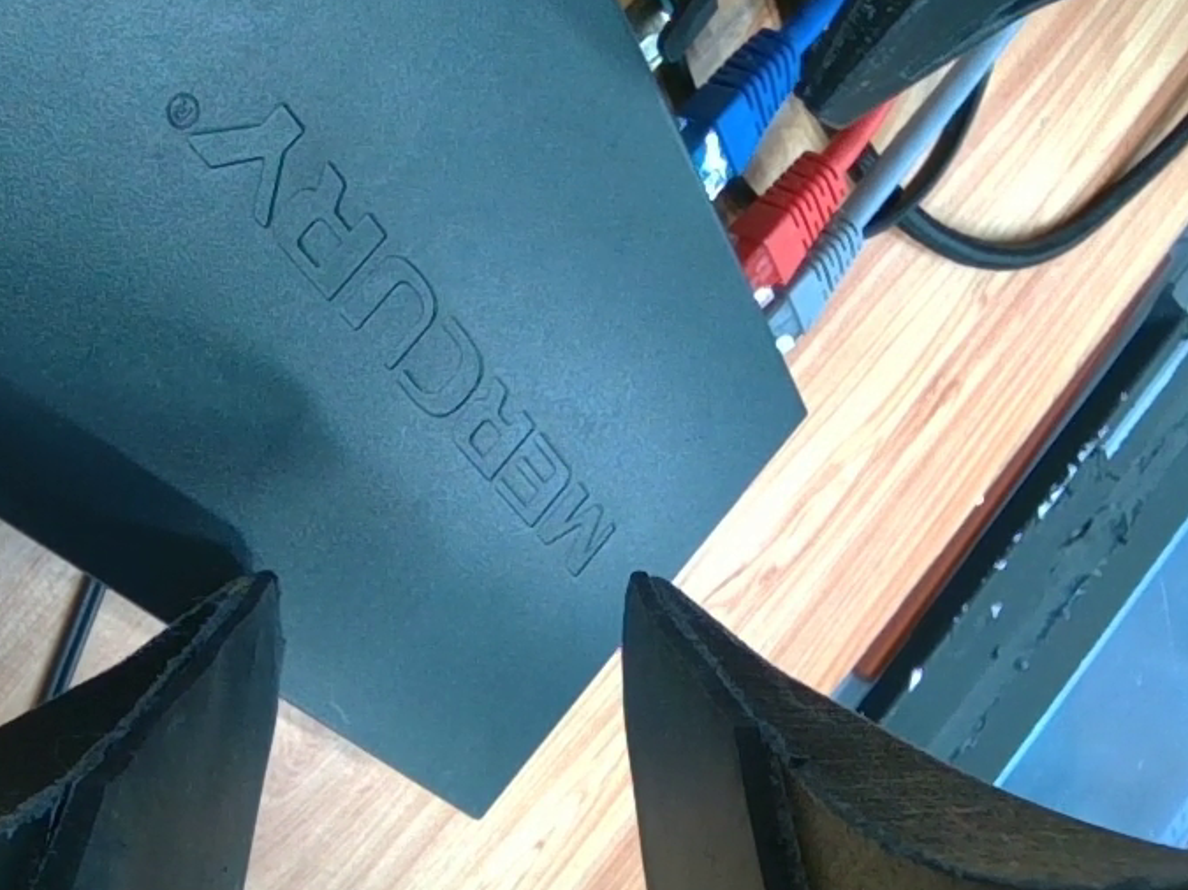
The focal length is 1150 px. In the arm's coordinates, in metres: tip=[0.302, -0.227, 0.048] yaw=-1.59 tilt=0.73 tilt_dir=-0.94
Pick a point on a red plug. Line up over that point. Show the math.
Red plug: pixel (778, 226)
Where the gripper would land: (371, 552)
Error right in the image ≈ 0.091 m
Error up in the image ≈ 0.031 m
Image right, in the arm's axes = (cos(yaw), sin(yaw)) = (cos(-1.59), sin(-1.59)) = (-0.019, -1.000)
Image up, in the arm's axes = (-sin(yaw), cos(yaw)) = (1.000, -0.019)
Move = error right × image right + error up × image up = 0.091 × (-0.019, -1.000) + 0.031 × (1.000, -0.019) = (0.029, -0.092) m
Goal = tip + move = (0.302, -0.227) + (0.029, -0.092) = (0.331, -0.319) m
Distance to move = √(0.029² + (-0.092)²) = 0.096 m
Lined up to begin with (within 0.02 m)? 0.096 ≥ 0.02, so no
